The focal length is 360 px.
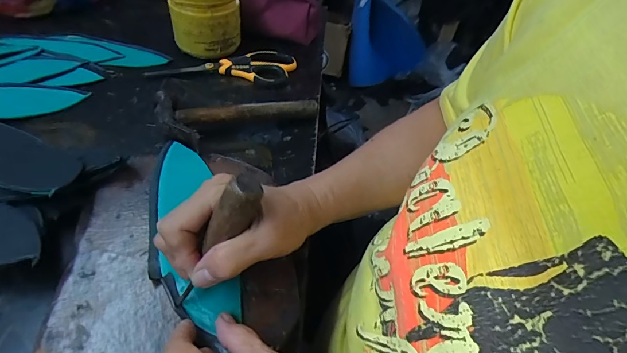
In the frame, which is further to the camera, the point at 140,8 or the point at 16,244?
the point at 140,8

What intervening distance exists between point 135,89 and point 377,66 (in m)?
1.448

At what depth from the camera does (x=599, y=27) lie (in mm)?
162

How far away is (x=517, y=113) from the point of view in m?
0.187

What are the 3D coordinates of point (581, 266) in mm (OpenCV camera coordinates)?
(99, 33, 133)

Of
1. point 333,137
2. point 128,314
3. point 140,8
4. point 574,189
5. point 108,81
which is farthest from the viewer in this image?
point 333,137

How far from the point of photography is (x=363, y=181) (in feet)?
1.004

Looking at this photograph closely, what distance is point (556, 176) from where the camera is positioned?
0.515 feet

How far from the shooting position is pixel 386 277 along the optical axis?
0.792ft

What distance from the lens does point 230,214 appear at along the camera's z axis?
0.727 ft

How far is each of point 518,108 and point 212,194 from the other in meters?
0.189

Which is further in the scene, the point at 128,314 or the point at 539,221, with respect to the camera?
the point at 128,314

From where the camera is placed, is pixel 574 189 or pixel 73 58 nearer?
pixel 574 189

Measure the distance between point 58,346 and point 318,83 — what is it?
1.341ft

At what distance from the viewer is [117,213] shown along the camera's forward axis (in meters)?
0.322

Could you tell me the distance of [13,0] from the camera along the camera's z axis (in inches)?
21.97

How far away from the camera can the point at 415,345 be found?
0.191m

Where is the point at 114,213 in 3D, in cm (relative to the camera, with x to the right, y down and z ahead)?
(-17.7, 3.2, 32.2)

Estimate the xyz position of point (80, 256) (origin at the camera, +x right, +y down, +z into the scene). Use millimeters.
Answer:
(-186, 64, 290)

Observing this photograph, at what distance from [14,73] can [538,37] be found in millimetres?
564

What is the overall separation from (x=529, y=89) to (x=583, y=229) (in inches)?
3.14

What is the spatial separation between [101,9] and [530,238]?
2.357 feet

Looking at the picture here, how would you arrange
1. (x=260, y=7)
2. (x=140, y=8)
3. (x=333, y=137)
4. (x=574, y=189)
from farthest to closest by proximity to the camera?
1. (x=333, y=137)
2. (x=140, y=8)
3. (x=260, y=7)
4. (x=574, y=189)
